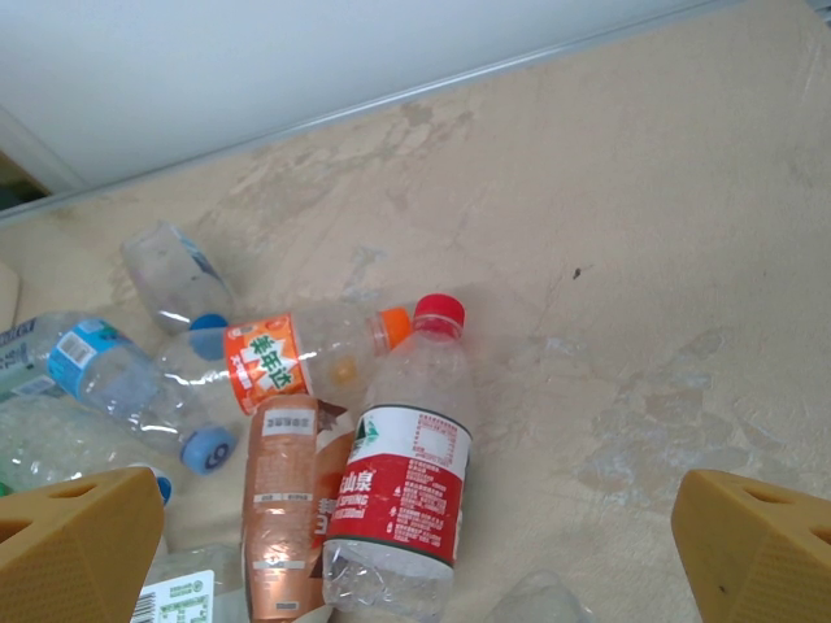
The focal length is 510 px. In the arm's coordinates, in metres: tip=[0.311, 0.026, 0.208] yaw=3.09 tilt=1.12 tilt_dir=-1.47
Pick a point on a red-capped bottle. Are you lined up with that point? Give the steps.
Red-capped bottle: pixel (404, 500)
Where the gripper would land, going straight down: (525, 594)
Offset right in the picture ≈ -0.048 m
Offset up in the picture ≈ 0.038 m
Picture right, in the arm's axes = (cos(yaw), sin(yaw)) = (cos(3.09), sin(3.09)) = (-0.999, 0.052)
Picture up, in the arm's axes = (-sin(yaw), cos(yaw)) = (-0.052, -0.999)
Move = offset right * picture right + offset up * picture up = -0.048 * (-0.999, 0.052) + 0.038 * (-0.052, -0.999) = (0.046, -0.040) m
New position = tip + move = (0.311, 0.026) + (0.046, -0.040) = (0.357, -0.014) m
Length of the move = sqrt(0.046^2 + (-0.040)^2) = 0.061 m
Lined up (within 0.02 m)? 0.061 >= 0.02, so no
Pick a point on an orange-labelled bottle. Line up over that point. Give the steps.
Orange-labelled bottle: pixel (281, 364)
Where the gripper would land, going straight down: (525, 594)
Offset right in the picture ≈ -0.126 m
Offset up in the picture ≈ 0.122 m
Picture right, in the arm's axes = (cos(yaw), sin(yaw)) = (cos(3.09), sin(3.09)) = (-0.999, 0.052)
Picture up, in the arm's axes = (-sin(yaw), cos(yaw)) = (-0.052, -0.999)
Move = offset right * picture right + offset up * picture up = -0.126 * (-0.999, 0.052) + 0.122 * (-0.052, -0.999) = (0.120, -0.128) m
New position = tip + move = (0.311, 0.026) + (0.120, -0.128) = (0.431, -0.102) m
Length of the move = sqrt(0.120^2 + (-0.128)^2) = 0.175 m
Lined up before moving (within 0.02 m)? 0.175 >= 0.02, so no
